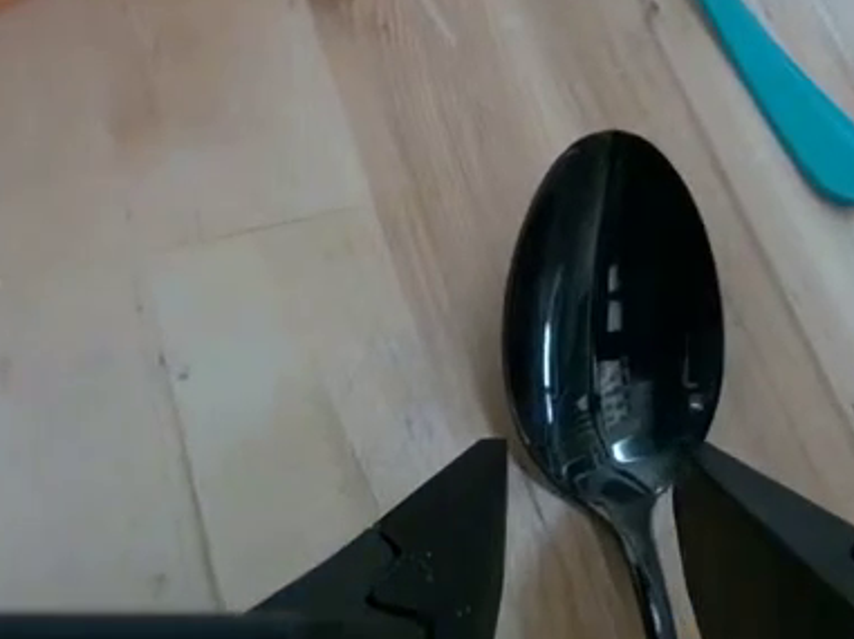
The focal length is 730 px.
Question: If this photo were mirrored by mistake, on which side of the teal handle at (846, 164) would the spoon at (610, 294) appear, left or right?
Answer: Right.

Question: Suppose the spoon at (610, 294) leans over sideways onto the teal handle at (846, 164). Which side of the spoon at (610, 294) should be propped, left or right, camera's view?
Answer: Right.

